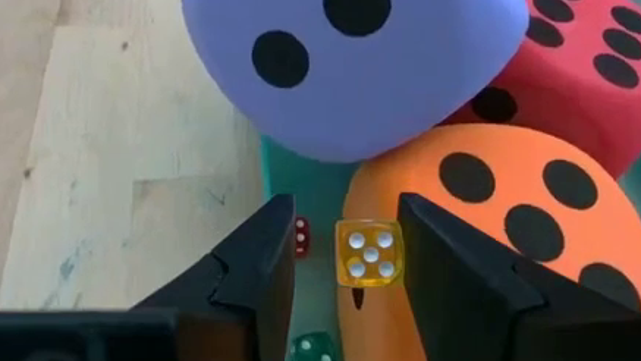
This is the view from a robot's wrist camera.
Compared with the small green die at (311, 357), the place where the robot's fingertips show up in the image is higher.
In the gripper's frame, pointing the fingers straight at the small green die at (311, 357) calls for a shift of 0.2 inches to the left and 3.3 inches down.
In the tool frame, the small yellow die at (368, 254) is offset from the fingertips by 0.2 inches to the right, 0.1 inches down and 0.4 inches back.
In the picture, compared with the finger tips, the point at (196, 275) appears lower.
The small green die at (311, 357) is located 3.7 inches from the end effector's fingertips.
